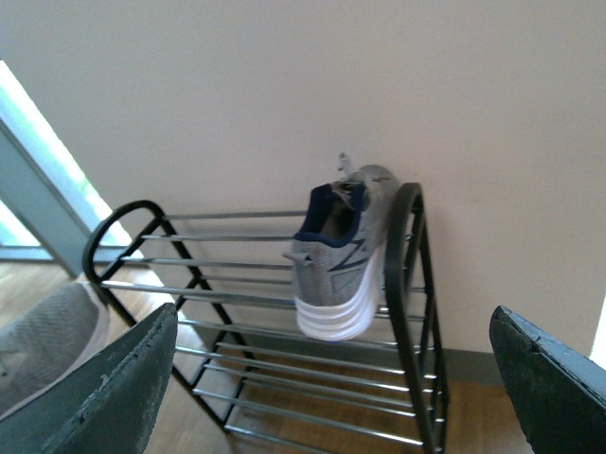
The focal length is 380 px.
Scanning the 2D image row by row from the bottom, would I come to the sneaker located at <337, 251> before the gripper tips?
no
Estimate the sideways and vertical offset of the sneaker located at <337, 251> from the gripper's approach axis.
2.2 cm right / 11.3 cm down
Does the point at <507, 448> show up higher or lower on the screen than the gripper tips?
lower
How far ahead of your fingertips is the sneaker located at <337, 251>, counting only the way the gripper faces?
20.5 cm
